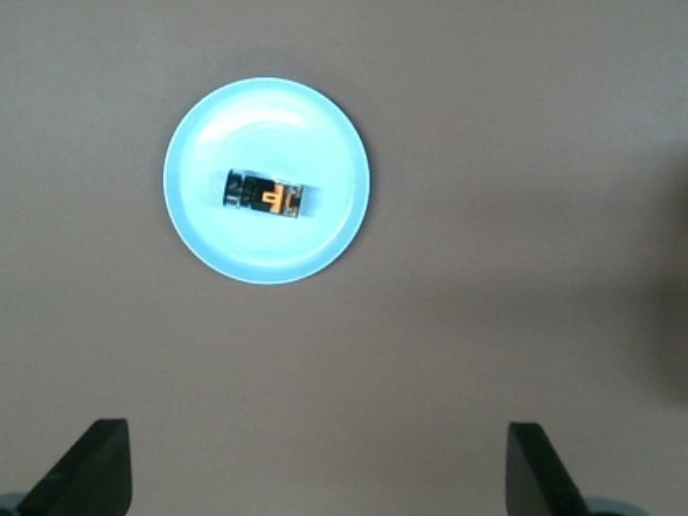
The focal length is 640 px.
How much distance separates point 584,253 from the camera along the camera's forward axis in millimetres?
589

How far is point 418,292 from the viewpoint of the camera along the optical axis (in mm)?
603

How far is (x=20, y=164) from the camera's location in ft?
1.964

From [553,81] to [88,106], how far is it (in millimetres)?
427

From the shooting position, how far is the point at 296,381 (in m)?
0.623

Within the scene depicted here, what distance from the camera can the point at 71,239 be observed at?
23.99 inches

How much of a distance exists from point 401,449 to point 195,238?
283 millimetres

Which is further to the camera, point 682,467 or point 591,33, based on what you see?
point 682,467

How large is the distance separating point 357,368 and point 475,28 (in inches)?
13.12

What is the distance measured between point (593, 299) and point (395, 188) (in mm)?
213

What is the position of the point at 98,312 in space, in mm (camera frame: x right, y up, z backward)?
(-235, -52, -620)

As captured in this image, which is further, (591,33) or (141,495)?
(141,495)

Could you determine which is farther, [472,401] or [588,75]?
[472,401]

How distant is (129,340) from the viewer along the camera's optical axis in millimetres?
624

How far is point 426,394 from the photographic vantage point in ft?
2.032

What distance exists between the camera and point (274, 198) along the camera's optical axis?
0.552m

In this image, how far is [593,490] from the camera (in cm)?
62.9

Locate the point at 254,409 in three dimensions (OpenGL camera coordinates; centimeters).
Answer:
(-8.6, -14.6, -63.0)

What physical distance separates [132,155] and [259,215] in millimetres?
131

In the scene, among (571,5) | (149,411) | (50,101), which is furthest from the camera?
(149,411)

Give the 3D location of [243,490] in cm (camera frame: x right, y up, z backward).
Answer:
(-9.9, -22.8, -64.5)

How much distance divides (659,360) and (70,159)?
1.920ft

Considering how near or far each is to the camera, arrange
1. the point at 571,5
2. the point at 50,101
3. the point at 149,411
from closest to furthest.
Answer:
1. the point at 571,5
2. the point at 50,101
3. the point at 149,411
